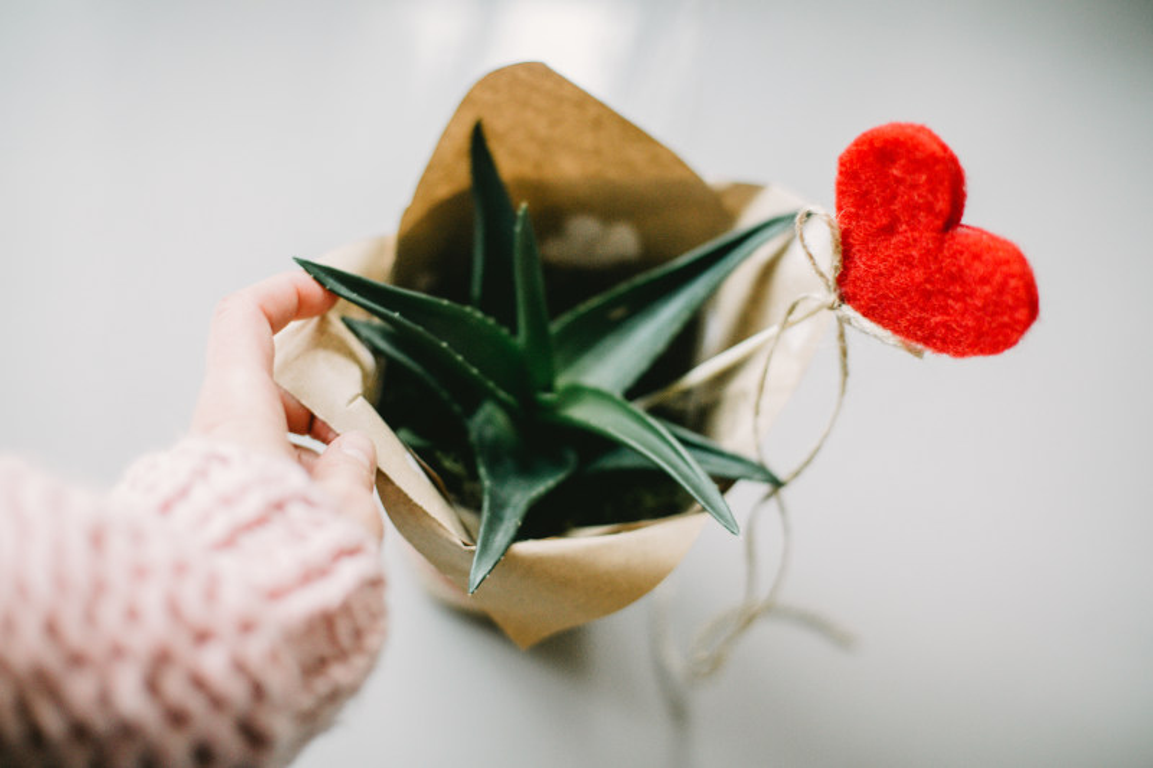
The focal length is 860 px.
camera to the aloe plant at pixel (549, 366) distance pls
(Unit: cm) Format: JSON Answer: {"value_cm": 29.1}
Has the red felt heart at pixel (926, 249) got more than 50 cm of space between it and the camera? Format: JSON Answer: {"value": false}
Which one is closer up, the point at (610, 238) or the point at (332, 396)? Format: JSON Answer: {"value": "point at (332, 396)"}
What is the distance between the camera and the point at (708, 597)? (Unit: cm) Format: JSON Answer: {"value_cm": 39.4}
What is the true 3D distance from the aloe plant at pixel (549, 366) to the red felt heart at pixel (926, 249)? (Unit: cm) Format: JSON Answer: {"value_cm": 12.4}
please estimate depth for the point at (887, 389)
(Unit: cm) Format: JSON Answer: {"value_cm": 42.7}
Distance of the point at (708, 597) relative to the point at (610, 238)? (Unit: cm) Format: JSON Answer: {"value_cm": 17.5}
